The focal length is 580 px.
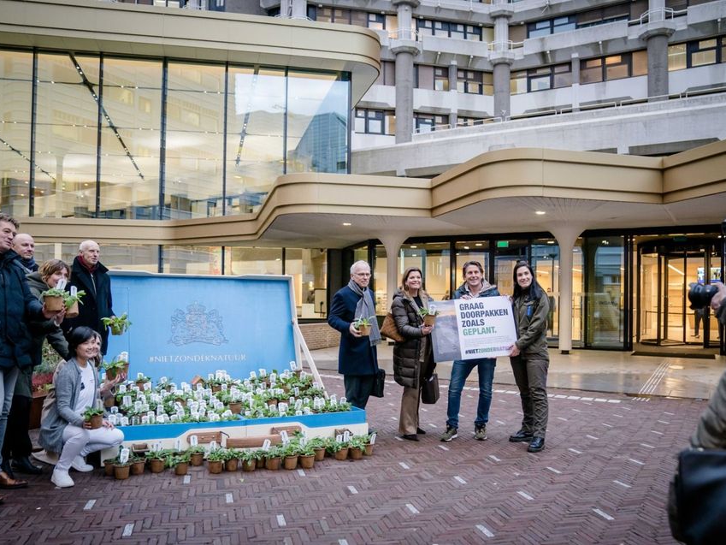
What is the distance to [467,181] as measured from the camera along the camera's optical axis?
12.1m

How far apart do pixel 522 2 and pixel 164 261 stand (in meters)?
28.8

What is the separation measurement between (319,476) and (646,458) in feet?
10.8

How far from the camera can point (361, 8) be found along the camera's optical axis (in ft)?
116

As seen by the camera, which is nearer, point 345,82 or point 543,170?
point 543,170

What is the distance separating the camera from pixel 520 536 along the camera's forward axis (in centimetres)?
389

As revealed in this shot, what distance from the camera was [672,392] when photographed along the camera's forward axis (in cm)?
963

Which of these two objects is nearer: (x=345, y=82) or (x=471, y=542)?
(x=471, y=542)

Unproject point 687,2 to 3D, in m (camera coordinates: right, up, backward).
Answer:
(17.99, 15.00, -32.04)

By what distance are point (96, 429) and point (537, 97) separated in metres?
35.1

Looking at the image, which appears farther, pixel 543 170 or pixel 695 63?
pixel 695 63

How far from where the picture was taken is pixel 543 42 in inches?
1372

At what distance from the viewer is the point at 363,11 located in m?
35.7

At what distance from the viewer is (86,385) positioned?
5.25m

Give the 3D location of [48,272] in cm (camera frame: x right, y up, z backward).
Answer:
(-291, 0, -533)

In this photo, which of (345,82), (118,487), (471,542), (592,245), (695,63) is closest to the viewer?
(471,542)

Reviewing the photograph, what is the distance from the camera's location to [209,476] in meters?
5.15

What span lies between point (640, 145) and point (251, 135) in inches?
501

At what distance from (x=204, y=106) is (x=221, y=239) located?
5.01 meters

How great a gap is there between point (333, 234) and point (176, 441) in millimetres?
13701

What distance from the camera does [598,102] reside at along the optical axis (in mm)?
33313

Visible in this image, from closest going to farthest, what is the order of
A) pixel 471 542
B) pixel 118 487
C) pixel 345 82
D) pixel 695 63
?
pixel 471 542, pixel 118 487, pixel 345 82, pixel 695 63

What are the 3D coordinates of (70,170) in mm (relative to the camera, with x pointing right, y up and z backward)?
(-9830, 3420, -19352)
